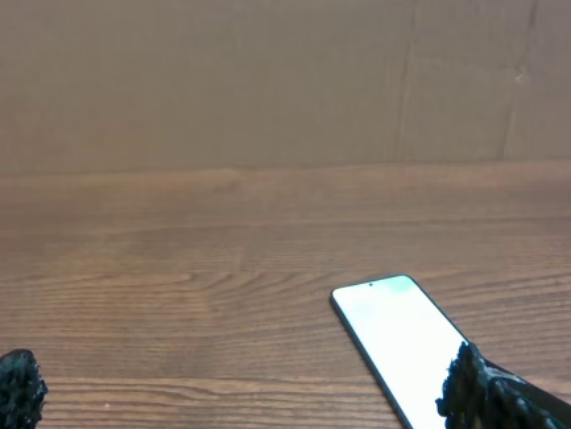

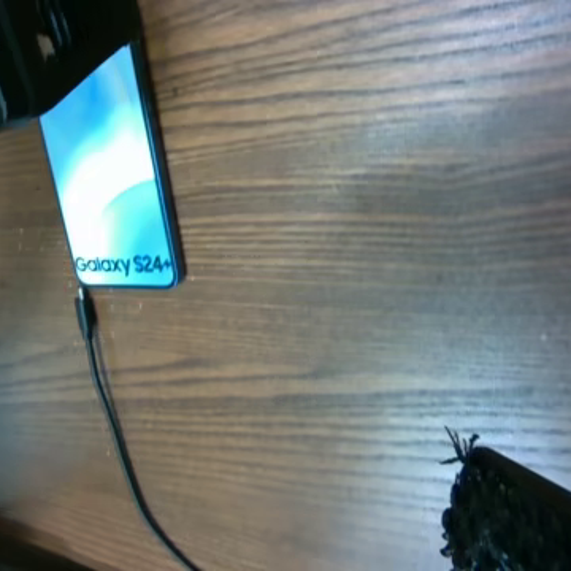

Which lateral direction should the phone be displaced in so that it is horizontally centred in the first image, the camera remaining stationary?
Left.
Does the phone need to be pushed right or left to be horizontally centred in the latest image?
Right.
